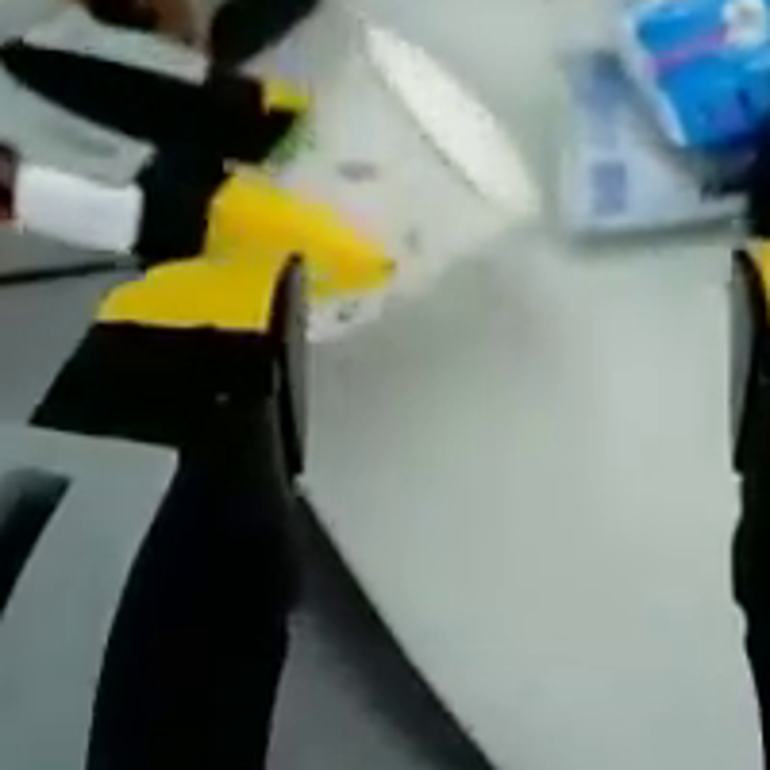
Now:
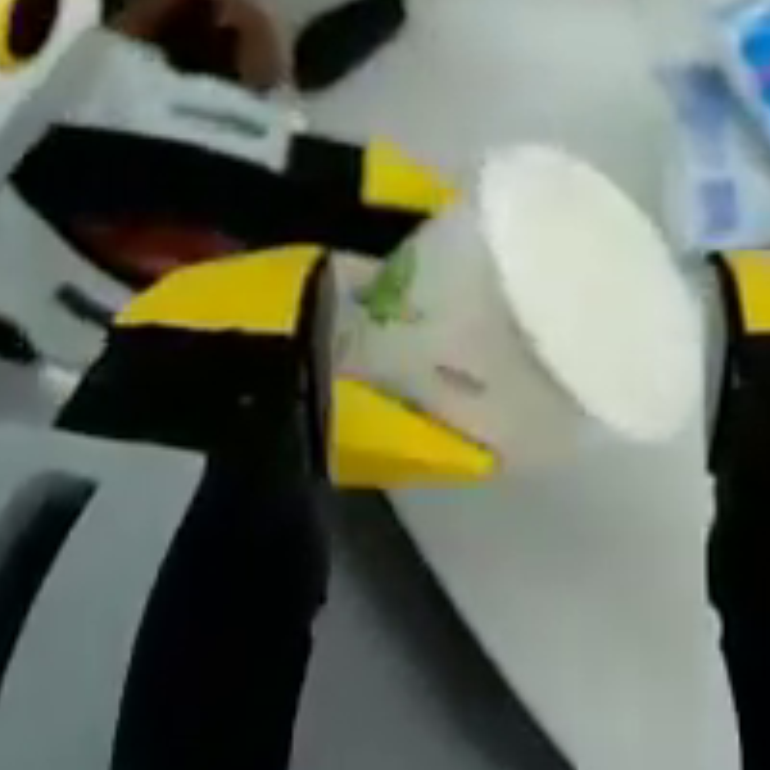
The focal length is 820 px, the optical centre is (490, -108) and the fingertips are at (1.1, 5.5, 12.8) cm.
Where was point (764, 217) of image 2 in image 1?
[653, 199]
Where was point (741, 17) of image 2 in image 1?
[640, 6]
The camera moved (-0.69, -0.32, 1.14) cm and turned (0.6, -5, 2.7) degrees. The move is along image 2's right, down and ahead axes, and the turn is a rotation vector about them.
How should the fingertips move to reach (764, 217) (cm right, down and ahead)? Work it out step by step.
Same point in image 1: (653, 199)
Lens distortion: too large to triangulate
Depth ≈ 24.9 cm
Right of the camera ≈ 9.2 cm
Down from the camera ≈ 10.9 cm
Offset = (right, down, depth) - fingertips = (9.2, 10.9, 24.9) - (1.1, 5.5, 12.8) = (8.1, 5.4, 12.1) cm
Between the fingers? no
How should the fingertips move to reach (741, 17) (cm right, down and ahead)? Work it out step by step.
Same point in image 1: (640, 6)
Lens distortion: too large to triangulate
Depth ≈ 33.4 cm
Right of the camera ≈ 10.6 cm
Down from the camera ≈ 5.3 cm
Offset = (right, down, depth) - fingertips = (10.6, 5.3, 33.4) - (1.1, 5.5, 12.8) = (9.5, -0.2, 20.6) cm
Between the fingers? no
